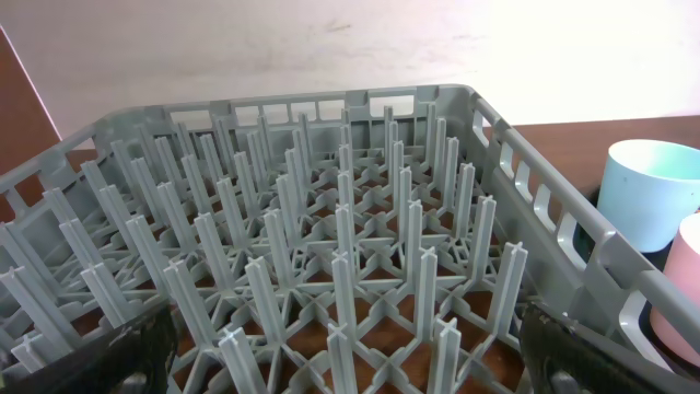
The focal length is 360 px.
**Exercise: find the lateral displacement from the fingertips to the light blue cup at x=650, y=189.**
Right: 241 mm.

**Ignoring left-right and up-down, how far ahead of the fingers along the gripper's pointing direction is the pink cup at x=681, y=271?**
111 mm.

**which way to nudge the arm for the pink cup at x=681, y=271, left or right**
Right.

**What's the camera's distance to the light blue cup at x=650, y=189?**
283 mm.

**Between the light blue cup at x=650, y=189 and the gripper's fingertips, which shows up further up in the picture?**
The light blue cup at x=650, y=189.

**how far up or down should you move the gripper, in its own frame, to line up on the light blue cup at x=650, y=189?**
Down: 46 mm.

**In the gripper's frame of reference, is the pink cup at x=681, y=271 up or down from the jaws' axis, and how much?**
Down: 69 mm.

